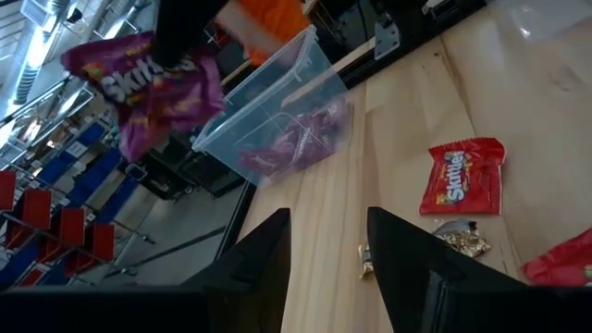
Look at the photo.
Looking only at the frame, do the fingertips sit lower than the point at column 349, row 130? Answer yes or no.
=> Yes.
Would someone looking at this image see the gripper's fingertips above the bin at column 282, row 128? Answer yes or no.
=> No.
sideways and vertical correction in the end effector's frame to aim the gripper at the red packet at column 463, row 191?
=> Go 0.138m right and 0.054m down.
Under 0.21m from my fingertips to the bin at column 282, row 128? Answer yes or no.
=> no
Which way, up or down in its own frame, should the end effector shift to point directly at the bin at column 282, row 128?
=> Move the gripper down.
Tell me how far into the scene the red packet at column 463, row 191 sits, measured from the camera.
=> Depth: 0.266m.
